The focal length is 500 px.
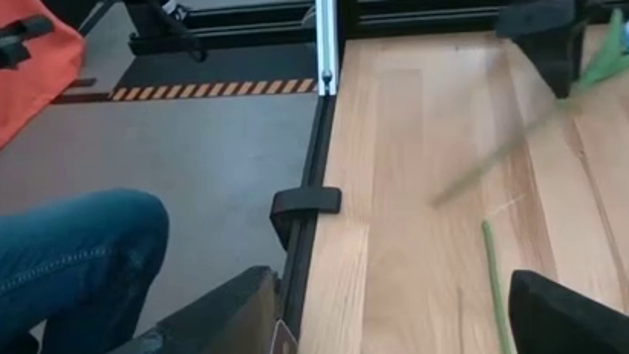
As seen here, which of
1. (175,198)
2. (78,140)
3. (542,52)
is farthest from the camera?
(78,140)

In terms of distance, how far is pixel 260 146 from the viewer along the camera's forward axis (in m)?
1.726

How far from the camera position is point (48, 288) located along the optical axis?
25.19 inches

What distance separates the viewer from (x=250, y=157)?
169.8cm

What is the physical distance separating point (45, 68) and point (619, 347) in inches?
98.68

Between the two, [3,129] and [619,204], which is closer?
[619,204]

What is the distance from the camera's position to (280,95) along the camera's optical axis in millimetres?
1912

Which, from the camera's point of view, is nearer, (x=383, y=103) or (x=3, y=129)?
(x=383, y=103)

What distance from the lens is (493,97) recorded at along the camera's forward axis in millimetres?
488

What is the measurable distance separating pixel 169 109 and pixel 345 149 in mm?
1636

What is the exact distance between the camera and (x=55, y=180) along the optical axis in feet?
5.935

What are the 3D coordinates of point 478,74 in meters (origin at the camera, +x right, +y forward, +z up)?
(0.174, 0.517, 0.108)

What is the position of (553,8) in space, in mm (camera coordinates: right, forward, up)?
(189, 383, 133)

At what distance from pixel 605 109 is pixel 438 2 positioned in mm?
244

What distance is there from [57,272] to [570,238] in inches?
23.46

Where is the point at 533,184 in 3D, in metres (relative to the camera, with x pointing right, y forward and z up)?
(0.184, 0.402, -0.006)

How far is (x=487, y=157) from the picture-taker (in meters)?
0.433

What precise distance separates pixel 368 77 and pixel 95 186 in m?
1.453

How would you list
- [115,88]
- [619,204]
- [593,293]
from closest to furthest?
[593,293]
[619,204]
[115,88]

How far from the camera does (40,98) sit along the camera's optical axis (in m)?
2.176

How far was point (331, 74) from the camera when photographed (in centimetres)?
53.6

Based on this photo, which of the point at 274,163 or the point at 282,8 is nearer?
the point at 282,8

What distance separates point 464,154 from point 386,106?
104mm
